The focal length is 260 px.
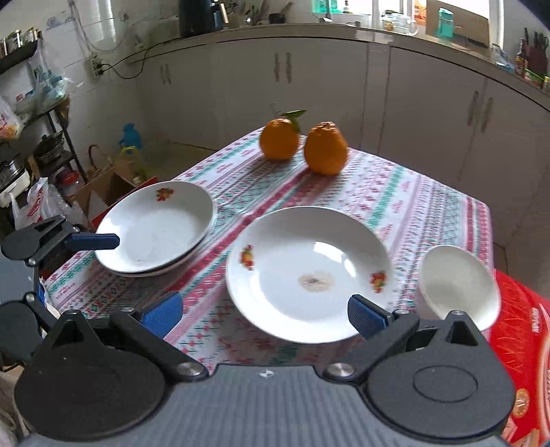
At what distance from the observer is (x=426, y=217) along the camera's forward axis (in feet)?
1.159

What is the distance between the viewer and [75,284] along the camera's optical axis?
0.292 meters

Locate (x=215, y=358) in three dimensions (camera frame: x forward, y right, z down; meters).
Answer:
(0.227, -0.051, 0.120)

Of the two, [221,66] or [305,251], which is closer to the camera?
[305,251]

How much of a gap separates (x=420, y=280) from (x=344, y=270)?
9.7 cm

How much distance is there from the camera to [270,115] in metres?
1.152

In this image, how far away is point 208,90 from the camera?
1231 millimetres

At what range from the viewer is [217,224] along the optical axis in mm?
365

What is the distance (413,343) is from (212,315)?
0.732 ft

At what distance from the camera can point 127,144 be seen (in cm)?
147.1

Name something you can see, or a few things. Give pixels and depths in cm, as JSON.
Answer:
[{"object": "single plate", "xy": [309, 271], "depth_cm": 29.6}, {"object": "tabletop", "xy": [429, 206], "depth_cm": 37.2}]

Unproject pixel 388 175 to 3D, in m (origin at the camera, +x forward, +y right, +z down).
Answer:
(0.438, 0.232, -0.116)

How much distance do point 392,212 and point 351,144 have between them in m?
0.777

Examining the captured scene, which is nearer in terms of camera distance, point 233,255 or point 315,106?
point 233,255

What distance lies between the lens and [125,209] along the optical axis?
36.1 centimetres

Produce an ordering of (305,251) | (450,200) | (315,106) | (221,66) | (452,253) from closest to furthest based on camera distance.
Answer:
(452,253) → (305,251) → (450,200) → (315,106) → (221,66)

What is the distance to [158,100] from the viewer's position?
1483 mm

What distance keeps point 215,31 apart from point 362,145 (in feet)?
3.213
